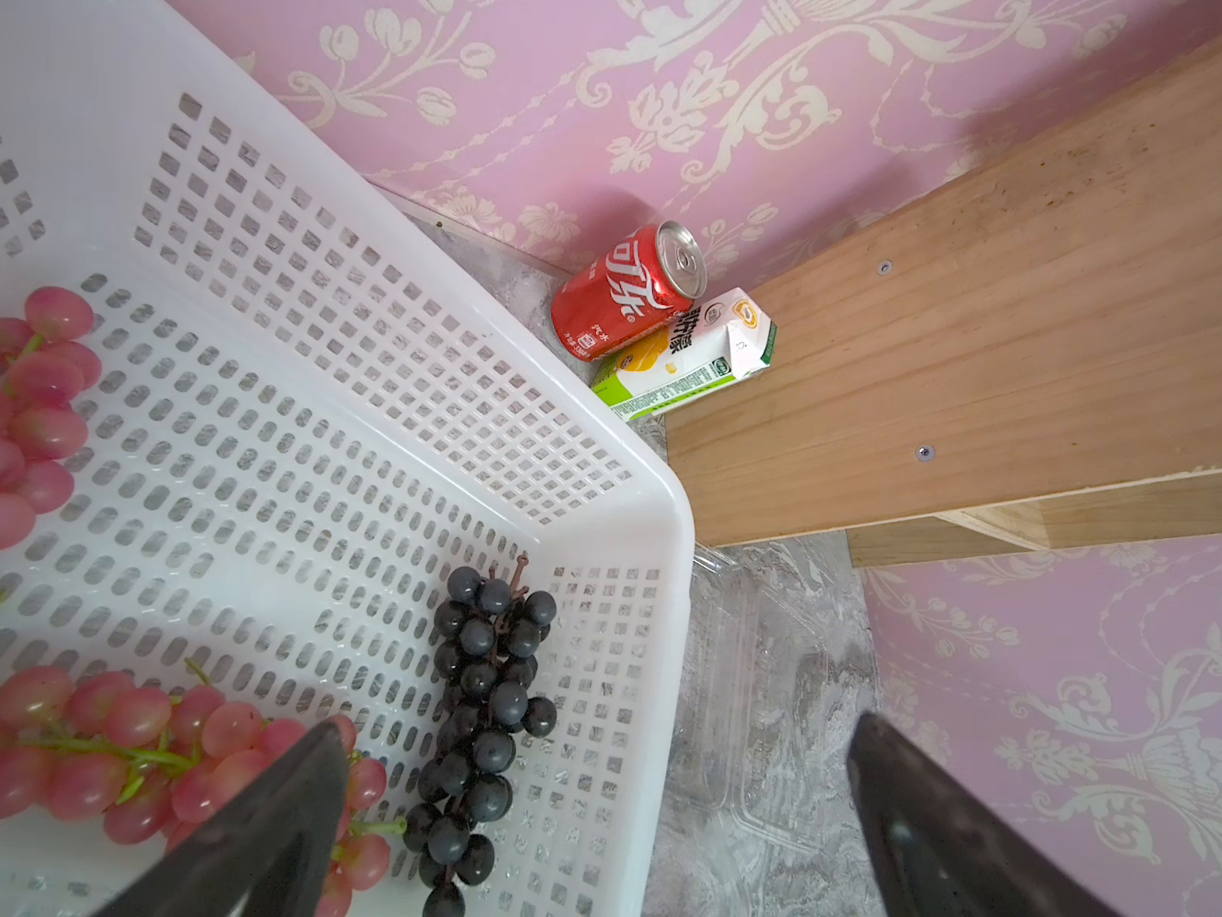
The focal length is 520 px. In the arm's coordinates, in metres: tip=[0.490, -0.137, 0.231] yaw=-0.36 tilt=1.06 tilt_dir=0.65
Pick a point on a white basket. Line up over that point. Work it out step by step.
White basket: pixel (347, 319)
Where the gripper would land: (286, 694)
Error right in the picture ≈ -0.016 m, ignoring height (the point only appears right of the landing spot because of the viewpoint)
Error up in the picture ≈ 0.157 m
Picture right, in the arm's axes = (cos(yaw), sin(yaw)) = (cos(-0.36), sin(-0.36)) = (0.936, -0.352)
Picture up, in the arm's axes = (-sin(yaw), cos(yaw)) = (0.352, 0.936)
Move = error right × picture right + error up × picture up = -0.016 × (0.936, -0.352) + 0.157 × (0.352, 0.936) = (0.040, 0.153) m
Goal = tip + move = (0.490, -0.137) + (0.040, 0.153) = (0.530, 0.016) m
Length of the move = √(0.040² + 0.153²) = 0.158 m
Lined up already (within 0.02 m)? 0.158 ≥ 0.02, so no
